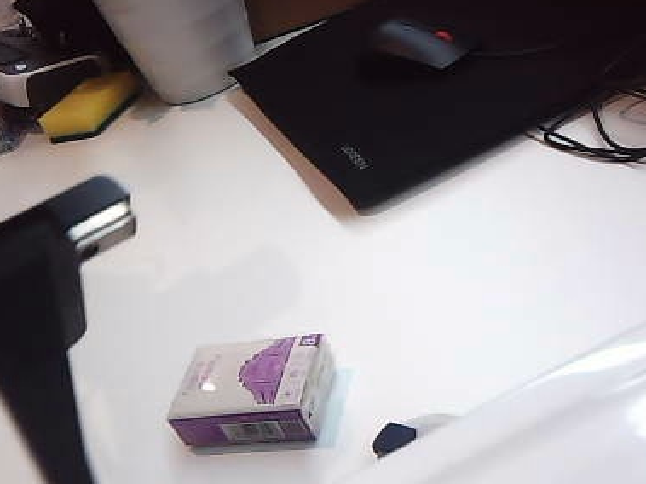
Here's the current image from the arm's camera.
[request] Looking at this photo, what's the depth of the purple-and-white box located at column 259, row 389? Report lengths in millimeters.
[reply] 385 mm
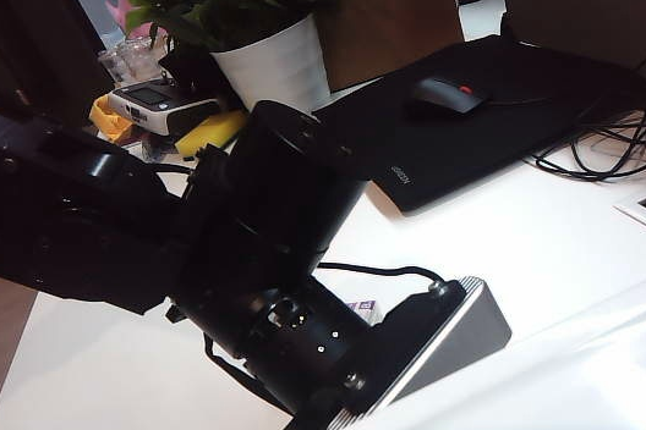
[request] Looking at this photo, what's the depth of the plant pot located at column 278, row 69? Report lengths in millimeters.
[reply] 792 mm
